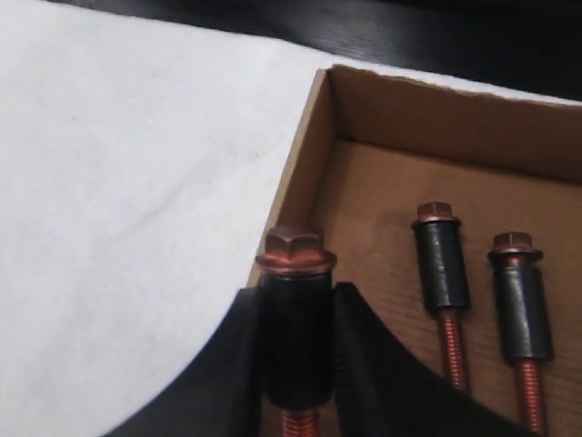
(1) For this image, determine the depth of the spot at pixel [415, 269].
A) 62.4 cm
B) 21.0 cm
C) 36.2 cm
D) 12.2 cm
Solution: B
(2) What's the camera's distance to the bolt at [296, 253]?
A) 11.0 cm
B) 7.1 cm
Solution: A
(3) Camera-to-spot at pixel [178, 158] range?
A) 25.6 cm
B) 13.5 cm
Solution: A
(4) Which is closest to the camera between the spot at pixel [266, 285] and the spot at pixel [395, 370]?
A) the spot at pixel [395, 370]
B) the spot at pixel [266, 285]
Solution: A
